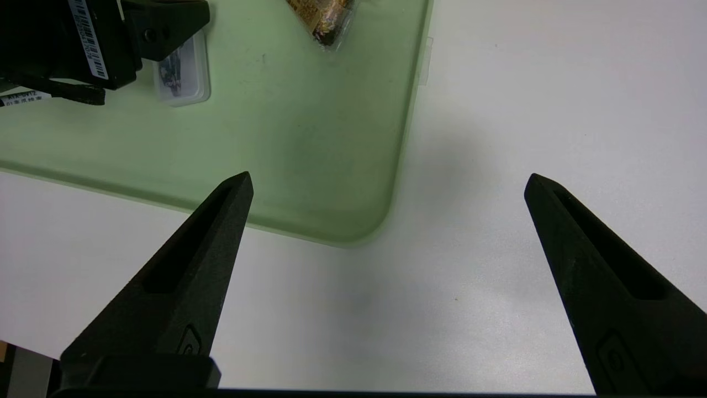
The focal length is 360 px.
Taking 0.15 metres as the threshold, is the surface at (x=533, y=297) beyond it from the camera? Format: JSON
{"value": true}
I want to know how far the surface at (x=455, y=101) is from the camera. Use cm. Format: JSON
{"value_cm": 22.3}
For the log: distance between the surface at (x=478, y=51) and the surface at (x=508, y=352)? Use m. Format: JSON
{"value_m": 0.186}
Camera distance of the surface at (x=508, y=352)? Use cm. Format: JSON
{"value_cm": 21.6}
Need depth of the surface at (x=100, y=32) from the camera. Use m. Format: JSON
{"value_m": 0.177}
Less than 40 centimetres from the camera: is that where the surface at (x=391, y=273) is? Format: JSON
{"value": true}
